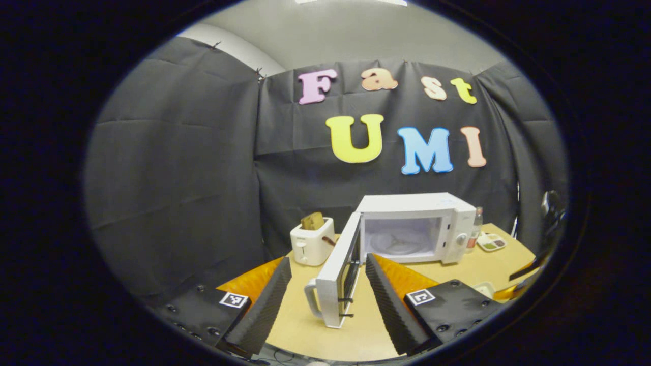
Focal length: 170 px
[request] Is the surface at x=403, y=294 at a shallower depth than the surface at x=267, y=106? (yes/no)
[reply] Yes.
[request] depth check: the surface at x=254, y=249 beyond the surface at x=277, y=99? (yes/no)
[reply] No.
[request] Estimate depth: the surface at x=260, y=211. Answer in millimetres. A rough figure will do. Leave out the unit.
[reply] 986
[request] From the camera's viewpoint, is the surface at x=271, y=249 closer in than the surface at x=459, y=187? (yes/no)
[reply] No.
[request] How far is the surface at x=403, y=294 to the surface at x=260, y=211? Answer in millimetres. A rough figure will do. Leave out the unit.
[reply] 1037
